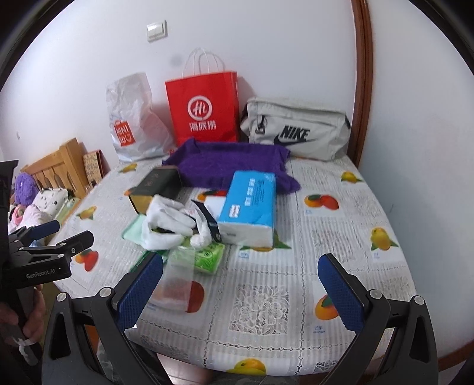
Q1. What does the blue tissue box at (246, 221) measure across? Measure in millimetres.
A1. Best guess: 88 millimetres.

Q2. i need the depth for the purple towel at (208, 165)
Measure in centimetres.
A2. Somewhere near 53.7 centimetres.

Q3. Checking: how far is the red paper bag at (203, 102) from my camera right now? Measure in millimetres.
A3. I'd estimate 531 millimetres.

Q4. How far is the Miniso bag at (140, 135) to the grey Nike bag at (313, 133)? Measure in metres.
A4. It's about 0.572 metres.

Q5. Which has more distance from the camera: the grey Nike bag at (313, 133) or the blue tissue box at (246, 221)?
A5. That would be the grey Nike bag.

